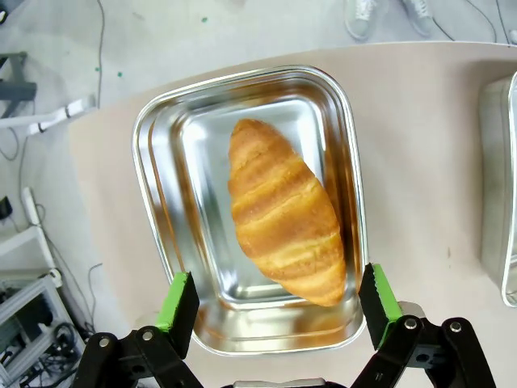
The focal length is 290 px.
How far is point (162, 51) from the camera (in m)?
1.06
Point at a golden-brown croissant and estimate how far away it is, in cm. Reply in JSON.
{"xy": [283, 212], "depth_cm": 17.4}
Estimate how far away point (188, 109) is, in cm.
18.4
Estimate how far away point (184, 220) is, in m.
0.21
